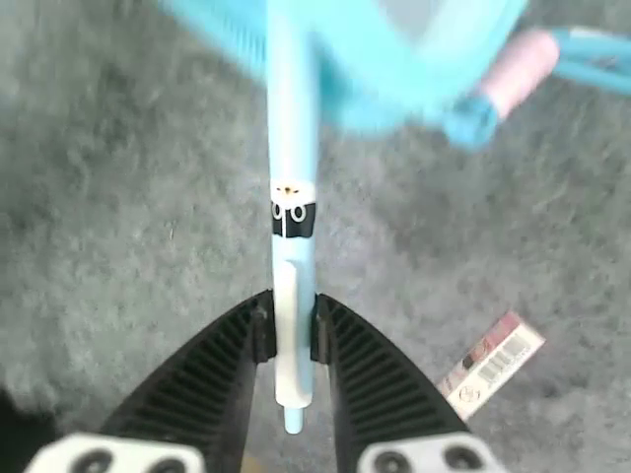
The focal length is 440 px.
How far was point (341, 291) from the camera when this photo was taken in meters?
0.214

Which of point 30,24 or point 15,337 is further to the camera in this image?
point 15,337

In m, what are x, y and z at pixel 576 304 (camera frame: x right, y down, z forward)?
(0.123, 0.033, 0.218)

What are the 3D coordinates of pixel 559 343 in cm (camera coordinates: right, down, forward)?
(11.9, 5.4, 22.6)

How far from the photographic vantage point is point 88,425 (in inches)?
9.43

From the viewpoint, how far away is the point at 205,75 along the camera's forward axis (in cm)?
17.6

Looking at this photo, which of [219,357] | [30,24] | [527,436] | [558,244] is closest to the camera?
[219,357]

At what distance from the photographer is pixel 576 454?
10.06 inches

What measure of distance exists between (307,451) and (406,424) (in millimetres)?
189

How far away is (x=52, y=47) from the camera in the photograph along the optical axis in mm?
171

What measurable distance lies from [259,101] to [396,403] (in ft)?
0.434

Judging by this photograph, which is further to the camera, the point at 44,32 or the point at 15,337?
the point at 15,337

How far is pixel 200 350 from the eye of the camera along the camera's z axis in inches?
4.01

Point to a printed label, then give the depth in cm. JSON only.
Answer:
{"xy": [490, 364], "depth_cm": 21.6}

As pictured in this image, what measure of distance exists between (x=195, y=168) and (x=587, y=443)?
25.9 cm

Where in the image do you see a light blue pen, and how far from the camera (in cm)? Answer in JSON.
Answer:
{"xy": [293, 197], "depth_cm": 10.9}

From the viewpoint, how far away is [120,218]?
198 mm

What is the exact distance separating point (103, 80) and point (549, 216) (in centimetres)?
19.7

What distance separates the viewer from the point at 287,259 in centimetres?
11.5
